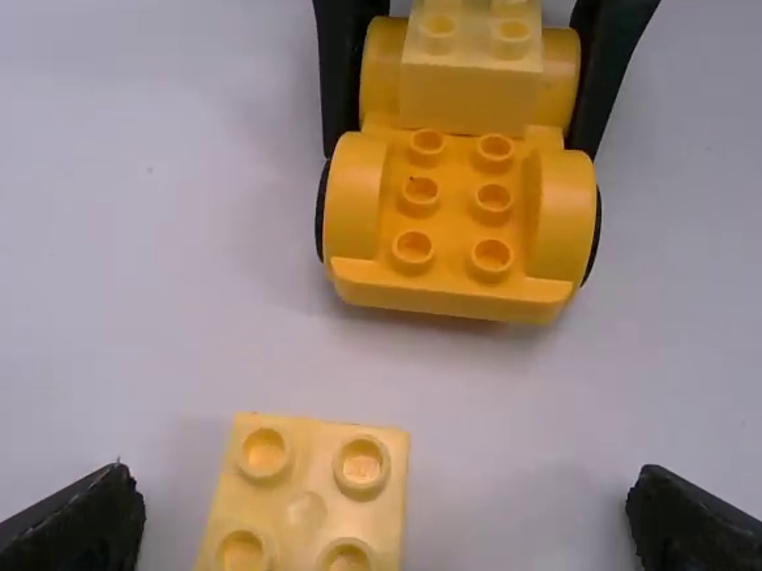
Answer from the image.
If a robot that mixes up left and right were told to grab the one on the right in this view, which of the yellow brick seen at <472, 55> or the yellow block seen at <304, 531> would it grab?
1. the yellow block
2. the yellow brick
1.

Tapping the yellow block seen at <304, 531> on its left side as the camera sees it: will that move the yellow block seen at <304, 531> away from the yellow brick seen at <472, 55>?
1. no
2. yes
1.

